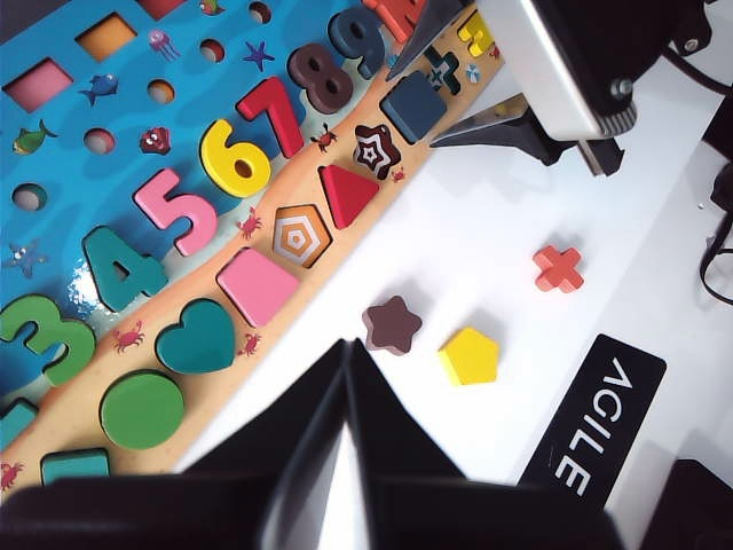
| the cube near (412, 105)-to-spot at pixel (704, 453) depth gap | 3.1 in |
| the spot at pixel (41, 464) minus the spot at pixel (289, 511) depth | 5.1 in |
| the spot at pixel (704, 453) to the cube near (412, 105) straight line | 13.7 in |
| the spot at pixel (96, 282) distance from lens | 9.1 in |
